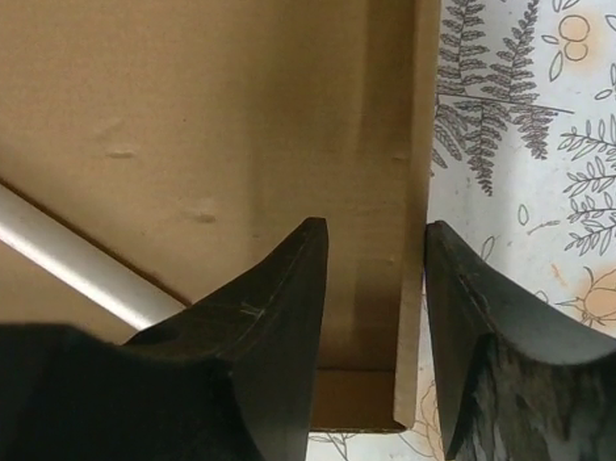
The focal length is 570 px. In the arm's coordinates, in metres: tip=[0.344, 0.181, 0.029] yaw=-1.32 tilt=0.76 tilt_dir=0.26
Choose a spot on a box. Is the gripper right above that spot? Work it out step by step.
Box: at (137, 13)
Spot straight below the gripper: (376, 215)
Gap right in the picture: about -0.068 m
Gap up in the picture: about 0.060 m
Picture right, in the arm's axes = (cos(yaw), sin(yaw)) = (cos(-1.32), sin(-1.32)) = (0.248, -0.969)
Picture up, in the arm's axes = (-sin(yaw), cos(yaw)) = (0.969, 0.248)
Move = gap right * picture right + gap up * picture up = -0.068 * (0.248, -0.969) + 0.060 * (0.969, 0.248) = (0.041, 0.081) m
Target = tip + move = (0.344, 0.181) + (0.041, 0.081) = (0.385, 0.262) m
Length of the move = sqrt(0.041^2 + 0.081^2) = 0.091 m
Lined up (within 0.02 m)? 0.091 >= 0.02, so no
